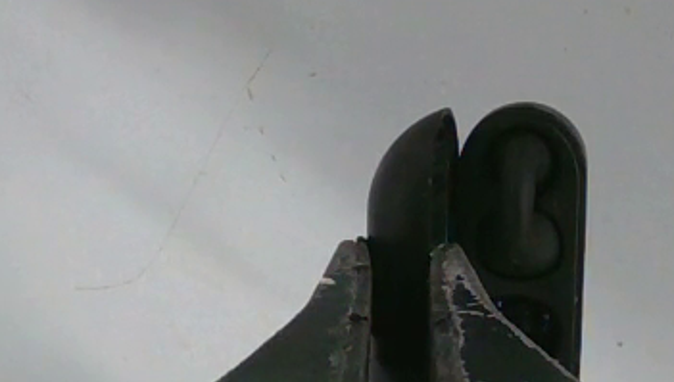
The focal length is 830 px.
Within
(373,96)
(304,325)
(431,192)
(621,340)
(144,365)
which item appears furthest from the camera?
(144,365)

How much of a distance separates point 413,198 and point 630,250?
10.93 inches

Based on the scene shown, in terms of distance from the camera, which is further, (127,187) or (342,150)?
(127,187)

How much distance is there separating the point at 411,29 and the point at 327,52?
45 mm

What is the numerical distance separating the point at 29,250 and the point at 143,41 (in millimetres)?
128

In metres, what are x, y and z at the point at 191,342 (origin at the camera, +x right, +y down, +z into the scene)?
(-0.074, 0.078, 0.439)

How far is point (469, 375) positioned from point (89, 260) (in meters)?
0.395

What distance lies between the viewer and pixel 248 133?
431 millimetres

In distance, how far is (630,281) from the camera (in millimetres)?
383

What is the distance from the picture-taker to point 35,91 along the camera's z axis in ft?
1.513

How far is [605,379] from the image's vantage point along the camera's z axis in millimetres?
387

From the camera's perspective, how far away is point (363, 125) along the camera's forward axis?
415mm

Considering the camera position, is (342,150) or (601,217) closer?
(601,217)

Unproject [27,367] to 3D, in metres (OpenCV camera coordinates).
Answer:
(-0.164, 0.094, 0.463)

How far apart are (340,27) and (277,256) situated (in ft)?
0.395

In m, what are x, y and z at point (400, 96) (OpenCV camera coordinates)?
(0.032, -0.047, 0.410)

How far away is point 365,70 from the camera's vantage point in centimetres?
41.5

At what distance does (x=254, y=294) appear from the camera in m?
0.431

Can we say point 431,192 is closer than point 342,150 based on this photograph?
Yes

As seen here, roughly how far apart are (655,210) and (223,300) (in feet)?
0.723

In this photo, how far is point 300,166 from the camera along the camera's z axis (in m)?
0.424

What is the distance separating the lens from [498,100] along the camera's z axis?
39.8cm

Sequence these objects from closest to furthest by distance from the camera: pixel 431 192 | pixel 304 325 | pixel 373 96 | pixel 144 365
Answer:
pixel 304 325
pixel 431 192
pixel 373 96
pixel 144 365
